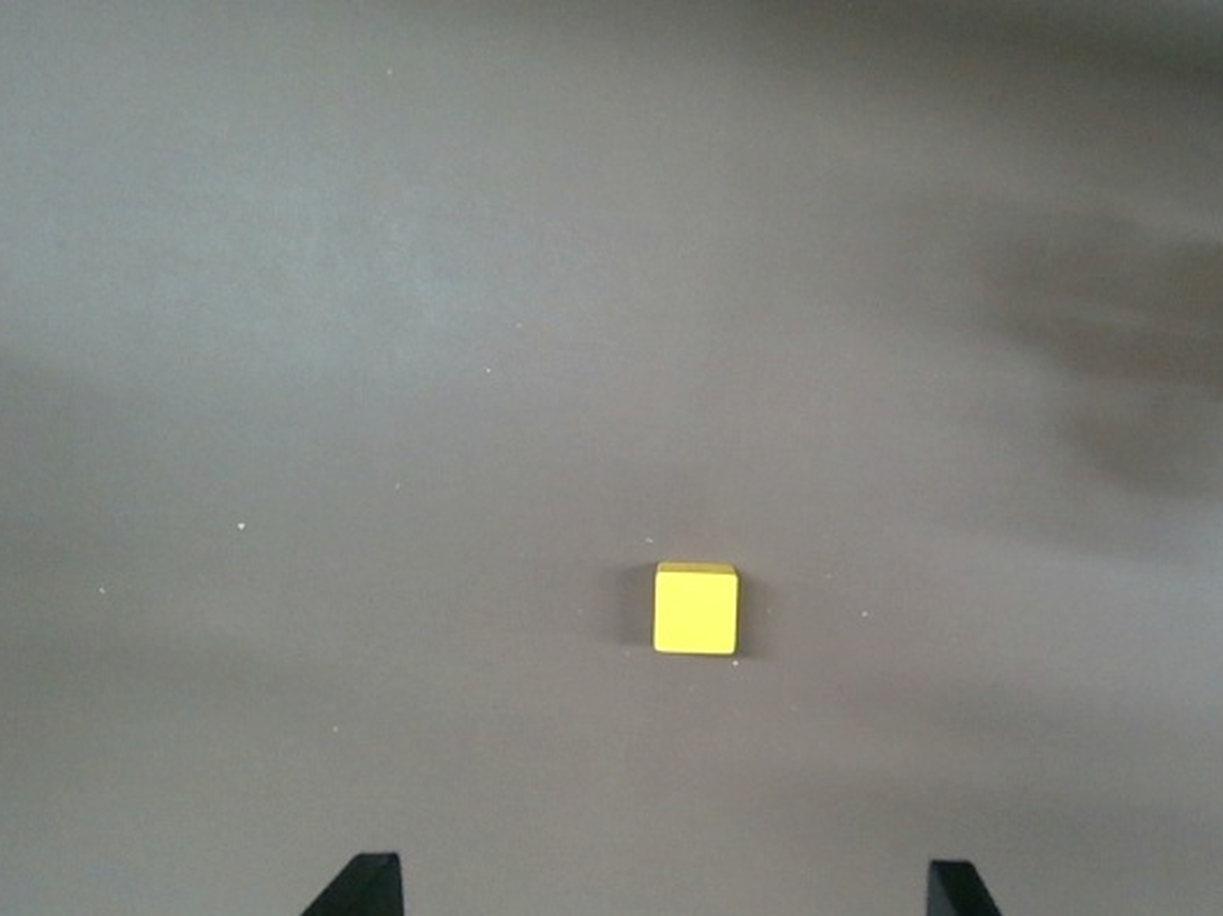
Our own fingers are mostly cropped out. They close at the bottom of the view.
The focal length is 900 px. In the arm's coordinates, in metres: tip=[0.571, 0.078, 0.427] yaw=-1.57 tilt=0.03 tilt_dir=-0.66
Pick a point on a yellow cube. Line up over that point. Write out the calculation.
Yellow cube: pixel (693, 594)
Spot straight below the gripper: (698, 596)
Gap right in the image ≈ -0.003 m
Gap up in the image ≈ 0.002 m
Image right, in the arm's axes = (cos(yaw), sin(yaw)) = (cos(-1.57), sin(-1.57)) = (0.001, -1.000)
Image up, in the arm's axes = (-sin(yaw), cos(yaw)) = (1.000, 0.001)
Move = gap right · image right + gap up · image up = -0.003 · (0.001, -1.000) + 0.002 · (1.000, 0.001) = (0.002, 0.003) m
Goal = tip + move = (0.571, 0.078) + (0.002, 0.003) = (0.573, 0.081) m
Distance to move = √(0.002² + 0.003²) = 0.004 m
Lined up before moving (within 0.02 m)? 0.004 < 0.02, so yes
